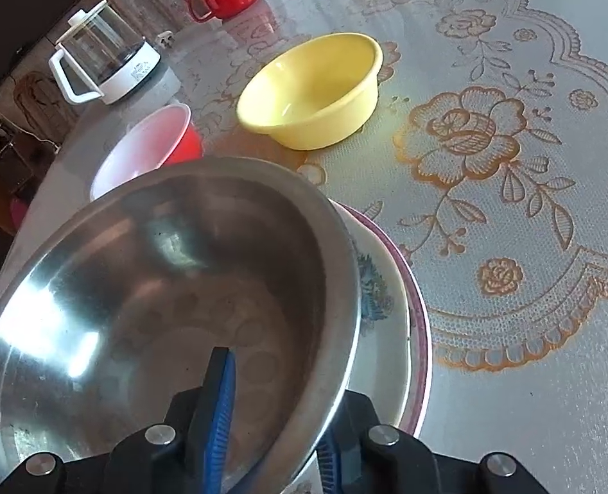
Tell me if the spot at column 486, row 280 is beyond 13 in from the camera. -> No.
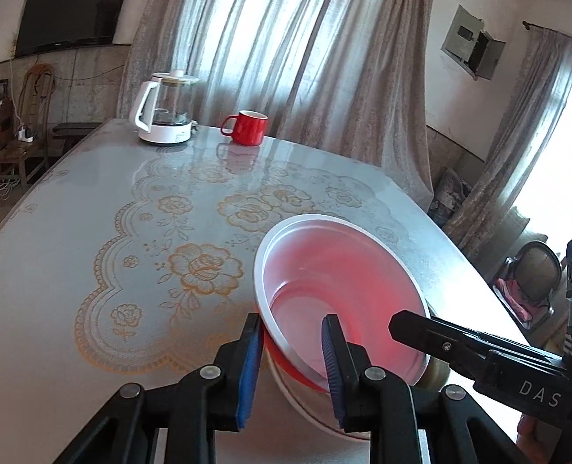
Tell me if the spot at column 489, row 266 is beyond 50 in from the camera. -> Yes.
